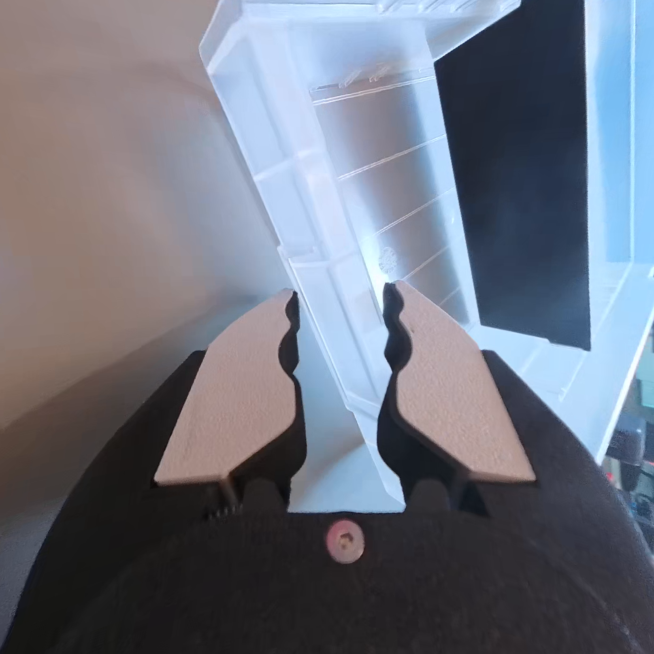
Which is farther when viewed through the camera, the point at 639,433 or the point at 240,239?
the point at 639,433

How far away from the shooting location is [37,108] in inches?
3.87

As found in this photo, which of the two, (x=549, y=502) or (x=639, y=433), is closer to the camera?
(x=549, y=502)

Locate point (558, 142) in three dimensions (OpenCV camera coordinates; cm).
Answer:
(12.2, -9.8, 16.0)

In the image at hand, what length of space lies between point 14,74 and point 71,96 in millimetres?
12

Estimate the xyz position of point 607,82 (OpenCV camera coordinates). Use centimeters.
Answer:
(23.0, -20.1, 24.3)

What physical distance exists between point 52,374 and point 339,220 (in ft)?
0.345

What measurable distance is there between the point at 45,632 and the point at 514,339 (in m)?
0.271

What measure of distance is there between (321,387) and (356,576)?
0.128 meters

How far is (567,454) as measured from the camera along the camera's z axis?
0.064 meters

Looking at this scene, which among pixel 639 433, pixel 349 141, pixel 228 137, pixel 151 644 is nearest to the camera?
pixel 151 644

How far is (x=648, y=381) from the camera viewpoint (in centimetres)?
461.1

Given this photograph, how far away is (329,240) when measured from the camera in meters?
0.114

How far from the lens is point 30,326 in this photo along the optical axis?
10.5 centimetres

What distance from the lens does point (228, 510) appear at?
0.226 ft

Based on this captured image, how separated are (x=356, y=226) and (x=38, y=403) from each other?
5.80 inches

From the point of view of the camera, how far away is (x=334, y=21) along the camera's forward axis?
0.354ft

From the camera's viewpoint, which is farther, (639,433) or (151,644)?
(639,433)

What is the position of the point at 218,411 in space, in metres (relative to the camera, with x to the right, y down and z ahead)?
(-0.025, 0.019, 0.078)

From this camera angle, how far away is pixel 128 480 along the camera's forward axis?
2.57 inches

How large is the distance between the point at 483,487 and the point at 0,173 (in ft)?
0.481

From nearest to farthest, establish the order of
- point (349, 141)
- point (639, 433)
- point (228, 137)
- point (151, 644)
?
point (151, 644) → point (228, 137) → point (349, 141) → point (639, 433)

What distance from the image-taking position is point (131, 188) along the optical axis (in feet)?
0.375
